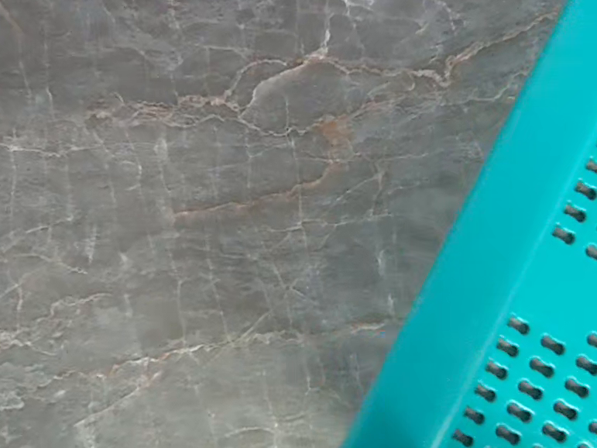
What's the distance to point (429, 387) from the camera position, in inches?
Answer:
Estimated at 3.4 inches.
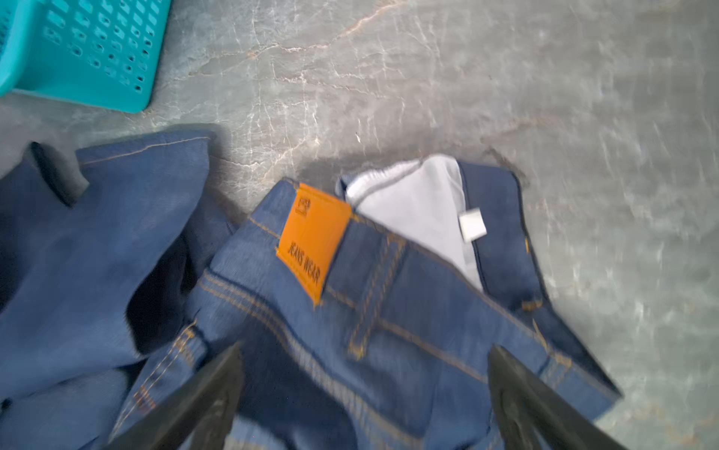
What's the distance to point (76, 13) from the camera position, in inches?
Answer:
Estimated at 7.0 inches.
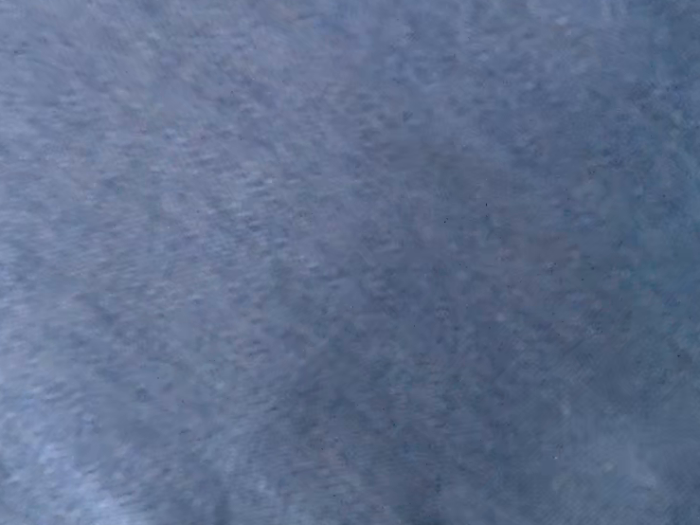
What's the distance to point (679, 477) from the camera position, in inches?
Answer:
Estimated at 3.9 inches.
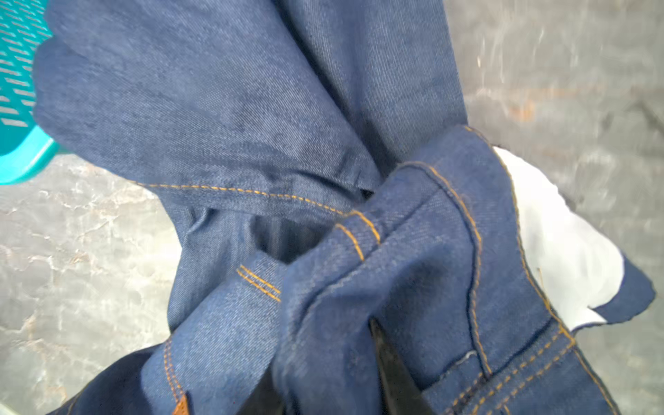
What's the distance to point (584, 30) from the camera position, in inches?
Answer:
Estimated at 6.3 inches.
